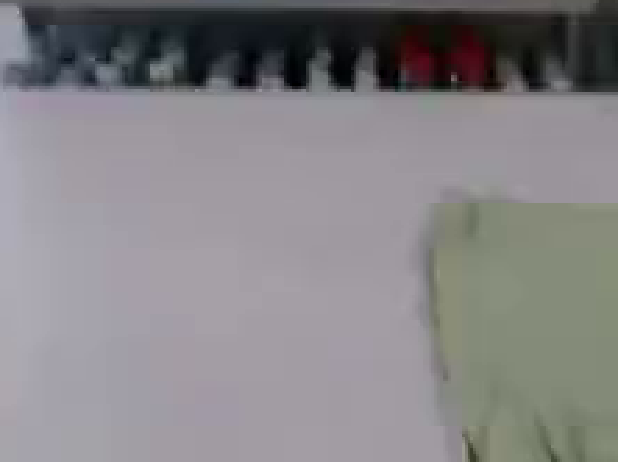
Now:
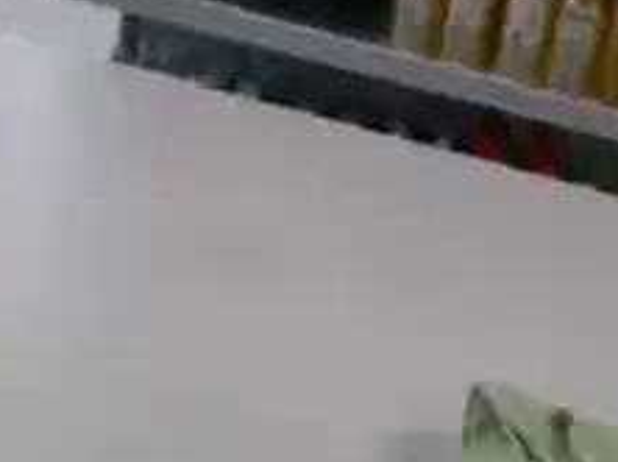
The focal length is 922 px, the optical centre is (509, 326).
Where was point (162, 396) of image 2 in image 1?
[345, 345]
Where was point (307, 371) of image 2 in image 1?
[424, 302]
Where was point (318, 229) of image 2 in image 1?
[370, 191]
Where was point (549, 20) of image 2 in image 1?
out of view
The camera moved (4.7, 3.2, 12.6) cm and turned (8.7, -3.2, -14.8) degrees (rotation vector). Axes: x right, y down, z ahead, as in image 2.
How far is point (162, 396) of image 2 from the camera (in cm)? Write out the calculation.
In image 1: (345, 345)
Lens distortion: small
Corrected for the turn = (345, 345) rotated by (-8.7, 3.2, 14.8) degrees = (378, 448)
Parallax in x = 378 − 162 = 216 px
Pixels from centre = 378 − 509 = -131 px
Depth = (focal length × move right − pixels from centre × move ahead) / parallax = (922 × 4.7 − (-131) × 12.6) / 216 = (4333.4 − (-1650.6)) / 216 = 5984 / 216 = 27.7 cm
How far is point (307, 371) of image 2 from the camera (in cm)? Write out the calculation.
In image 1: (424, 302)
Lens distortion: small
Corrected for the turn = (424, 302) rotated by (-8.7, 3.2, 14.8) degrees = (466, 426)
Parallax in x = 466 − 307 = 159 px
Pixels from centre = 466 − 509 = -43 px
Depth = (focal length × move right − pixels from centre × move ahead) / parallax = (922 × 4.7 − (-43) × 12.6) / 159 = (4333.4 − (-541.8)) / 159 = 4875.2 / 159 = 30.7 cm
